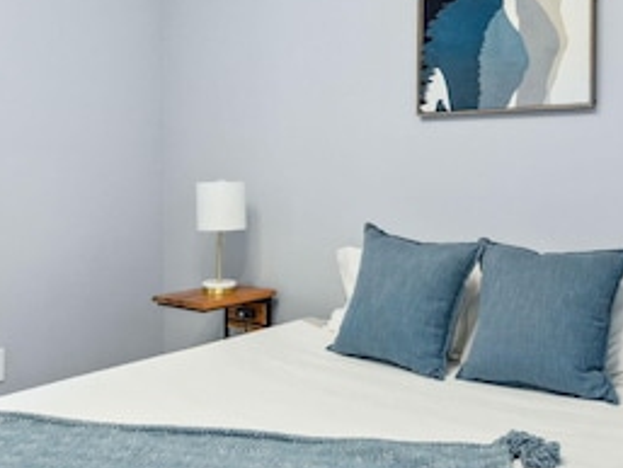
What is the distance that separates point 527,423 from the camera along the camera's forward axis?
1.85 meters

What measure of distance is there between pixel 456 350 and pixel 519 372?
0.37 meters

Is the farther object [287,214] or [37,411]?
[287,214]

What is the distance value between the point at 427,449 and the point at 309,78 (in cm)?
191

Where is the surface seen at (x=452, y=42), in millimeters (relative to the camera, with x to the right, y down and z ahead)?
(541, -734, 2713)

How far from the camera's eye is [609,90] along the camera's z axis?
2.40 m

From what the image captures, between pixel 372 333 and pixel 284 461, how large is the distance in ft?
2.89

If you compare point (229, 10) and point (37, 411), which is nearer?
point (37, 411)

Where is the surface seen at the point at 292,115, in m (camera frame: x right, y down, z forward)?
(-0.08, -0.53, 3.20)

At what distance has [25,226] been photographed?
10.3 feet

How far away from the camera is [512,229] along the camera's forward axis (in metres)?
2.64

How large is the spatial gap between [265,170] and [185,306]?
2.28ft

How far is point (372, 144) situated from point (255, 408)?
1.35 metres

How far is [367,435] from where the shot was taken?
5.86ft

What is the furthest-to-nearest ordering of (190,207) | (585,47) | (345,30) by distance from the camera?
(190,207), (345,30), (585,47)

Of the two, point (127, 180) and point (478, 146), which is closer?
point (478, 146)

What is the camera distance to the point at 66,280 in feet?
10.8

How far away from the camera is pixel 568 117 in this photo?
98.0 inches

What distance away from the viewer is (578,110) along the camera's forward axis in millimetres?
2459

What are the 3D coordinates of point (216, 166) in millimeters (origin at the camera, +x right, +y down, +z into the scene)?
(-430, -326, 3472)

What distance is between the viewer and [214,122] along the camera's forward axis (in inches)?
136

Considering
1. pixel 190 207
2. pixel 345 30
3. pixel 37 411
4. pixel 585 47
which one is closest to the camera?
pixel 37 411

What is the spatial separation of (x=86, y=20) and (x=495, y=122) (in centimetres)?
186
